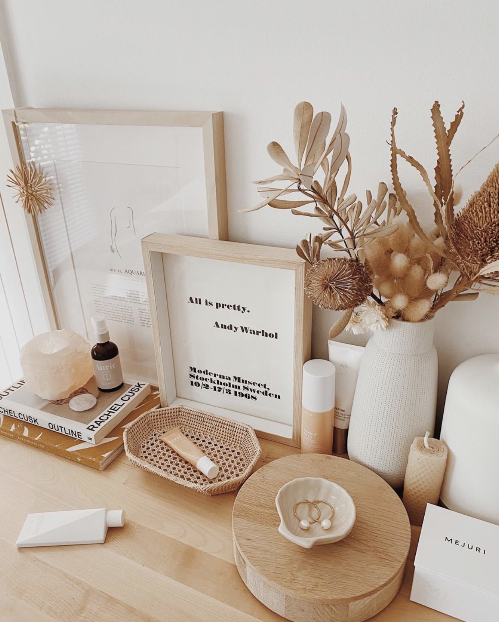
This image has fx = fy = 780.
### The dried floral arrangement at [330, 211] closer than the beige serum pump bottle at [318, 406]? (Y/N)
Y.

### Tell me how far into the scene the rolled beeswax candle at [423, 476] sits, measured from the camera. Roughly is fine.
Approx. 98 cm.

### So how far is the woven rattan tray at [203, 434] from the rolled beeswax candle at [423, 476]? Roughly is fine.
Approx. 34 cm.

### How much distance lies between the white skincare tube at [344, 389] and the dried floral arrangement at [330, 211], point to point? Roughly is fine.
Approx. 29 cm.

